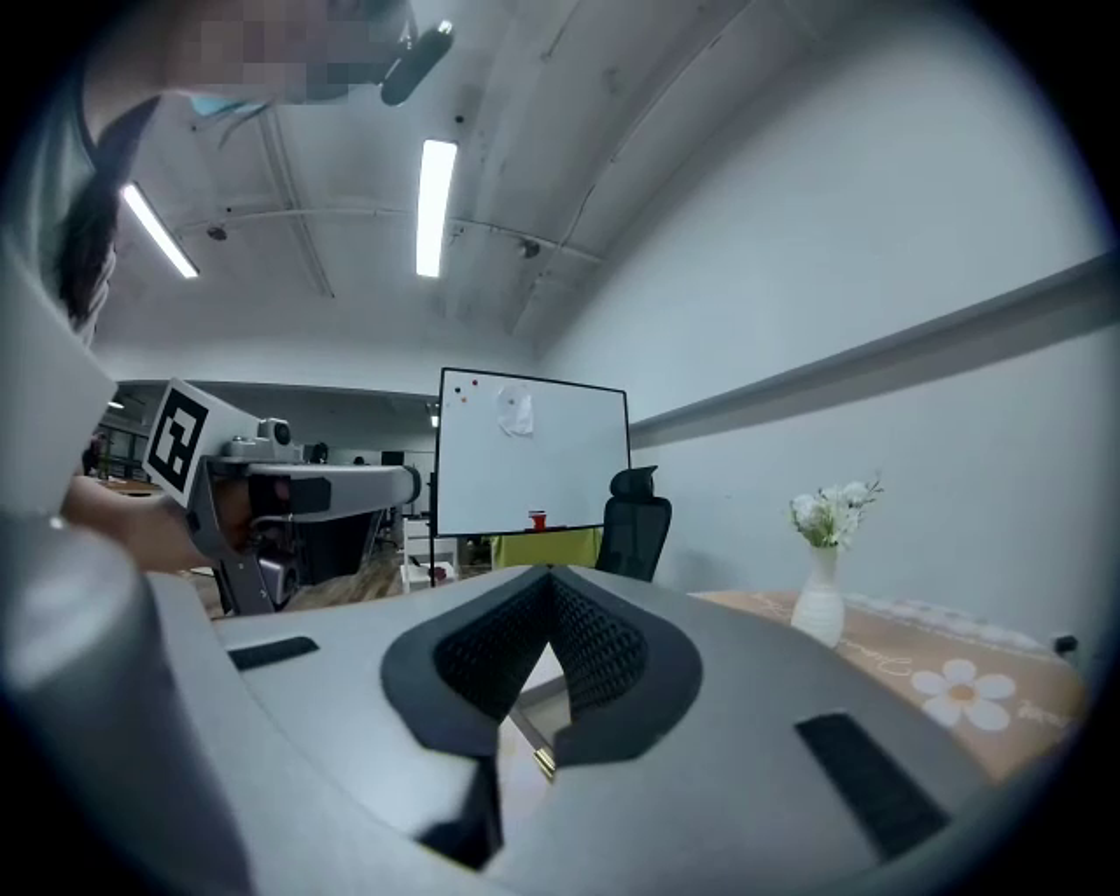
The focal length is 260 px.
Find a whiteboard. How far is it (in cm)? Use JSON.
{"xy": [496, 476], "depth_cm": 138.6}
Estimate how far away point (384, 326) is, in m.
2.85
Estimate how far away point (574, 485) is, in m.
1.56
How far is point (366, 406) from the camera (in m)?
4.85
